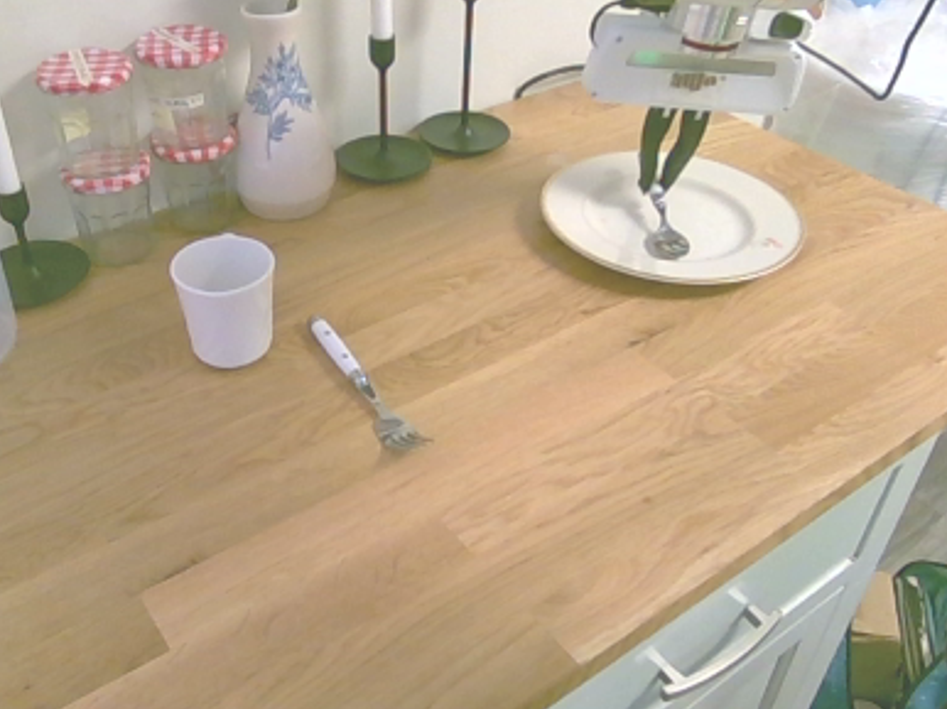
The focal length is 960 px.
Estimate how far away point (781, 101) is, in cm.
89.6
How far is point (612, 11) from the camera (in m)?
0.861
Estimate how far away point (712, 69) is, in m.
0.879
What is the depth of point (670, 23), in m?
0.847
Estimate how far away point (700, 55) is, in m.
0.871
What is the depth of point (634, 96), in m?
0.893
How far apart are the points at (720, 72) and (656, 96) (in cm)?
5.9
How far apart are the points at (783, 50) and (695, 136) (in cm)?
10.9
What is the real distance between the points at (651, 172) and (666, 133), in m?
0.044
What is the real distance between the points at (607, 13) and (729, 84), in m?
0.135
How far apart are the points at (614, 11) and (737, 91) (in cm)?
14.2
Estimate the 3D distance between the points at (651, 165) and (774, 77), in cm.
13.4
